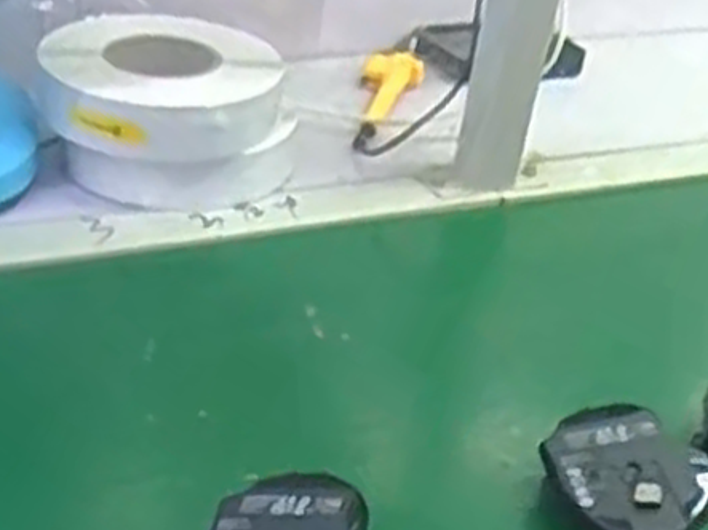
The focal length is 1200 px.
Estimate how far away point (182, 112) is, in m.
0.845
